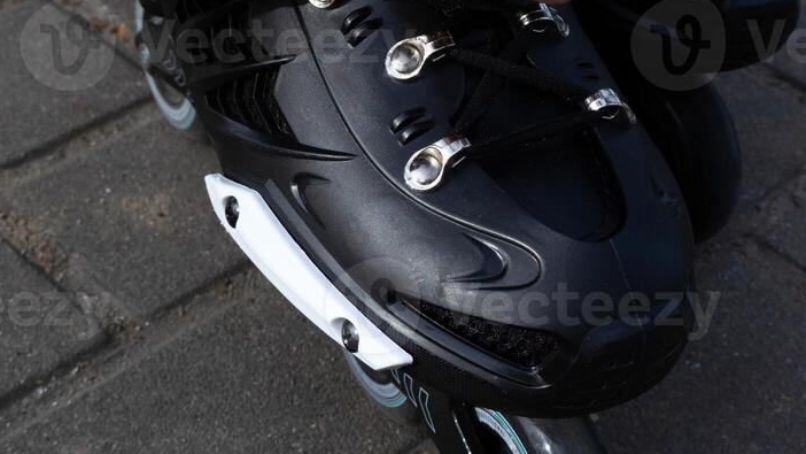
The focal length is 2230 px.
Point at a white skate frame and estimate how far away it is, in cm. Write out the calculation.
Location: (297, 272)
Edges: (207, 175), (390, 368)
Size in the image = sqrt((390 - 207)^2 + (368 - 175)^2) = 266 px
Physical size ≈ 10.2 cm
Distance = focal length * physical size / size in the image = 2230 * 10.2 / 266 = 85.5 cm
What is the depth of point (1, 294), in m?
0.97
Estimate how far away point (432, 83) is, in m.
0.84
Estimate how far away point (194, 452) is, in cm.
90.9
